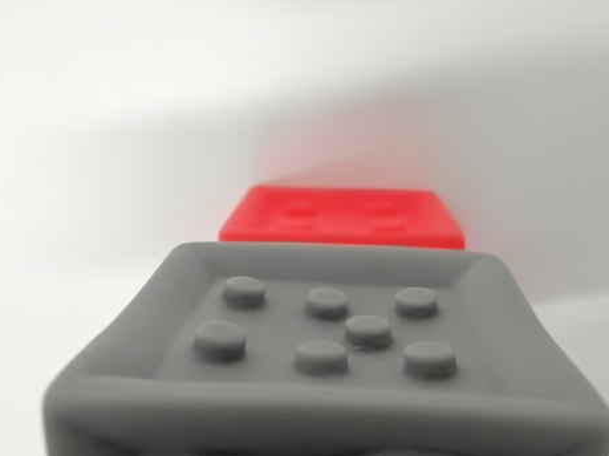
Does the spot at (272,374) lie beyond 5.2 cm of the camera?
yes
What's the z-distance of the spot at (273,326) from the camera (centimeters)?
Depth: 8.6 cm.
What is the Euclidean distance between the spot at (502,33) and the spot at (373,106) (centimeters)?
roughly 3.9 cm
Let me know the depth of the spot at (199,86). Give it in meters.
Maybe 0.191 m.
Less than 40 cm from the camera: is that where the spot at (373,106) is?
yes
